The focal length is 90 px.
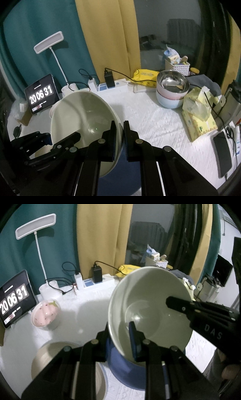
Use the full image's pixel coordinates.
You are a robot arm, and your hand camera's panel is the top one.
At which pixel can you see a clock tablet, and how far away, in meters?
(41, 95), 0.406 meters

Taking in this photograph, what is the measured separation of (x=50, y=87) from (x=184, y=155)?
667 mm

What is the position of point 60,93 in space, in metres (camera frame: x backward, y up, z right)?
(-0.515, 0.034, -0.377)

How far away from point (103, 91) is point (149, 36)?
48.6cm

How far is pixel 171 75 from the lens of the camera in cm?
29.0

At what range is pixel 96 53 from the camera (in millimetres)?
363

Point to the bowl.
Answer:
(84, 116)

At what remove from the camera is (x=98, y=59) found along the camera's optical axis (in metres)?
0.386

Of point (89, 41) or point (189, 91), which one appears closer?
point (189, 91)

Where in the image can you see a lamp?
[48, 40]

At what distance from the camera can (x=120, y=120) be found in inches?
12.62

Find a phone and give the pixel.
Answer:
[221, 152]

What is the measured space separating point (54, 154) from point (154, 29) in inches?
29.14

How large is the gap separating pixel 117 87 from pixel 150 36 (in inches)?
17.29

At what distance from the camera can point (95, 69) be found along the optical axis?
42.7cm

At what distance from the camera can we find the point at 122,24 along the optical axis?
0.275m

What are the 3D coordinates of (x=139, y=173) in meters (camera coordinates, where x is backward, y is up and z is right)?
(-0.176, -0.192, 0.051)

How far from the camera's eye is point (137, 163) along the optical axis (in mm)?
199

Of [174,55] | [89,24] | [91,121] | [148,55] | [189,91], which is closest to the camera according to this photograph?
[91,121]

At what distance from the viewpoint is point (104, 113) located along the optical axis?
15.1 centimetres

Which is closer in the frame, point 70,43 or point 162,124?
point 162,124
